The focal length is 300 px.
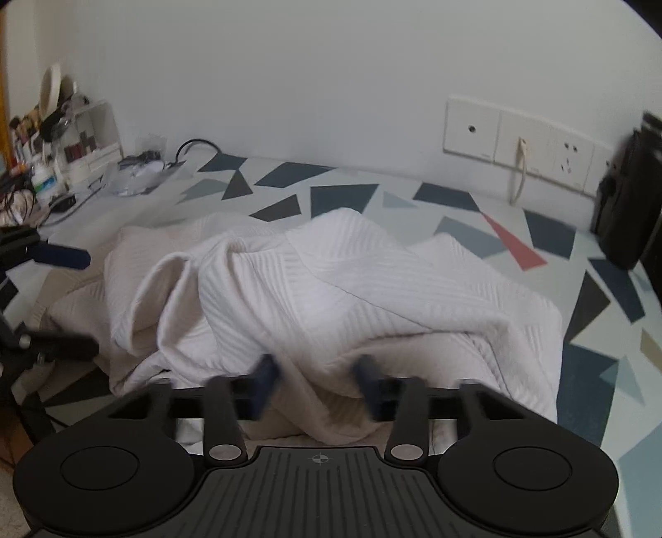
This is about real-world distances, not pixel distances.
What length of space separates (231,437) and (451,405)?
0.062 m

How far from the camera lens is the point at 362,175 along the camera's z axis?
0.522 metres

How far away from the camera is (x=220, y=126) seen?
614 millimetres

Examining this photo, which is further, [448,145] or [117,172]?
[117,172]

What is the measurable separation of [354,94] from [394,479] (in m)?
0.552

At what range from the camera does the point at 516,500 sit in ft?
0.122

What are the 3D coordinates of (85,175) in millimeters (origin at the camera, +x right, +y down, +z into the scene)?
(-686, -336, 701)

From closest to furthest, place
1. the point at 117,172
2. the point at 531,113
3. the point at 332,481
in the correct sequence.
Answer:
1. the point at 332,481
2. the point at 531,113
3. the point at 117,172

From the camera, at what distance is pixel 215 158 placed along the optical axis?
0.653 metres

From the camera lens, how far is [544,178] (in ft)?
1.268

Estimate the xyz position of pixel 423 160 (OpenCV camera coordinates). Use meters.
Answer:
(0.187, -0.219, 0.481)

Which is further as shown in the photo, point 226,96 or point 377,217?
point 226,96

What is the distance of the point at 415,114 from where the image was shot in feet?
1.428

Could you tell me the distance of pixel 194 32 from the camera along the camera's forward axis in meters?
0.466

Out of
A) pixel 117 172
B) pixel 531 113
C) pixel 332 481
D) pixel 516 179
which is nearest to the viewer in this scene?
pixel 332 481

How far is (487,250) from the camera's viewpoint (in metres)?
0.355

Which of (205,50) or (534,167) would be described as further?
(205,50)

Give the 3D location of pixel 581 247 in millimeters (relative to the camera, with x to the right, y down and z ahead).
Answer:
(416, -64, 350)

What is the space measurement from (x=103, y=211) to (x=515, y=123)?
796 mm

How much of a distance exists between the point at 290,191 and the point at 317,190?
0.143 feet

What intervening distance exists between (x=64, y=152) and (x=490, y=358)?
1.075 metres

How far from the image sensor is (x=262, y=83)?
0.507 m

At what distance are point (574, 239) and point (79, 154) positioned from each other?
1199 millimetres
